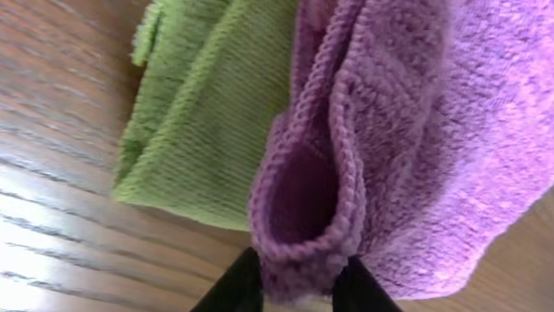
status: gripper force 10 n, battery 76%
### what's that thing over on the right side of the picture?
it's a purple cloth, kind of like a small towel.

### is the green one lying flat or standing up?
it's lying flat on the wooden surface.

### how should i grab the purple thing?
pinch a bit of the fabric firmly and lift it slowly so it doesn't slip or drag anything along with it.

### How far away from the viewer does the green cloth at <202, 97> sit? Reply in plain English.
Close to 10 centimetres.

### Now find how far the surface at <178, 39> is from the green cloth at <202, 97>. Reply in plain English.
Roughly 2 centimetres.

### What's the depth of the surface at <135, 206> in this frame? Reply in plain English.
Its depth is about 13 centimetres.

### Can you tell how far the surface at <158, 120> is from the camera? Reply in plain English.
I'd estimate 10 centimetres.

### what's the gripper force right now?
the gripper force is 10 n.

